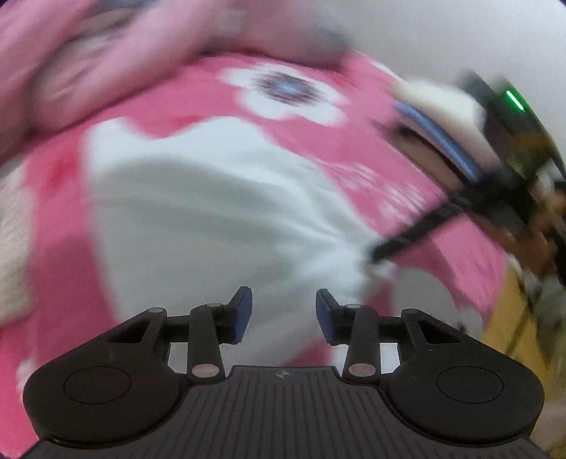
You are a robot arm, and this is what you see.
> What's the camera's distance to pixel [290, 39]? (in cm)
Pixel [290, 39] sits about 49.8 cm away.
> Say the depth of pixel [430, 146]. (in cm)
About 35.9 cm.
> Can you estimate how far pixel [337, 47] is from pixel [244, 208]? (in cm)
roughly 55.4 cm
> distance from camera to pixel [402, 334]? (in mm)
It's 86 mm away.
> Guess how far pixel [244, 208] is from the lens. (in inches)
It's about 10.2 in away.
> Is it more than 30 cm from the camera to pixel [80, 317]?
No.
